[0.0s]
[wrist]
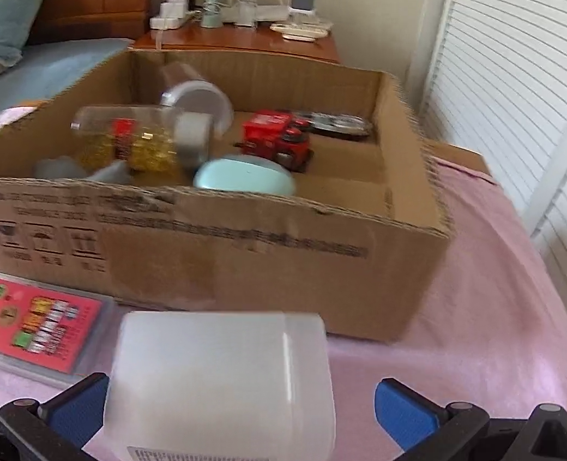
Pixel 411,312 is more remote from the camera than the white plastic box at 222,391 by 2.9 inches.
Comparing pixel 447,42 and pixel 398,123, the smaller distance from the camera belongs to pixel 398,123.
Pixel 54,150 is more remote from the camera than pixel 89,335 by 3.3 inches.
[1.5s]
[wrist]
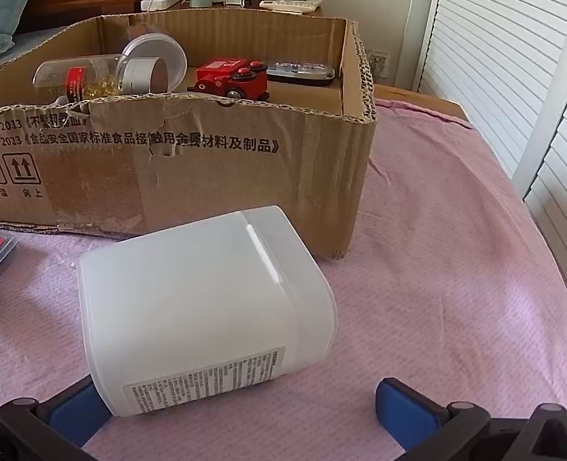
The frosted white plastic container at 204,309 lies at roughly 4.8 inches from the camera.
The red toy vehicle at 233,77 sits 10.6 inches from the camera.
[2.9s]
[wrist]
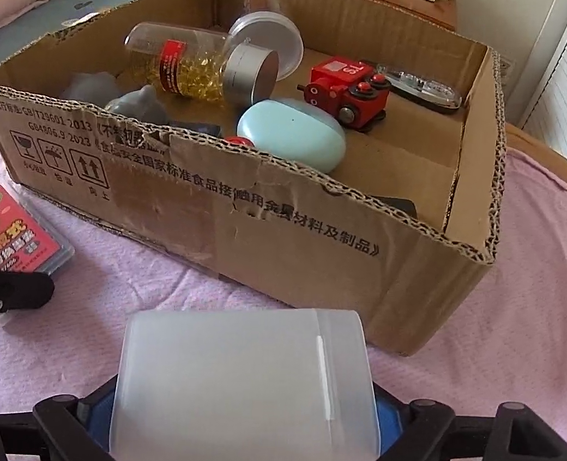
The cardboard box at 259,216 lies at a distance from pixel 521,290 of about 6.6 inches.
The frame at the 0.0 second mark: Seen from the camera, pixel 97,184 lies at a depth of 6.2 inches.
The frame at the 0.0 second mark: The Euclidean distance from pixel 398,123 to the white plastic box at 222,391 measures 9.3 inches.
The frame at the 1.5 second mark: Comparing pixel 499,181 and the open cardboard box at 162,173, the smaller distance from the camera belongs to the open cardboard box at 162,173.
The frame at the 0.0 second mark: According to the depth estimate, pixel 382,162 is 12.5 inches from the camera.
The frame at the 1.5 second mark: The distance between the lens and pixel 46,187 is 7.0 inches.
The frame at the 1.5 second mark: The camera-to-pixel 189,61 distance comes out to 14.4 inches.
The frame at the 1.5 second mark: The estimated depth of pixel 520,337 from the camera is 6.7 inches.
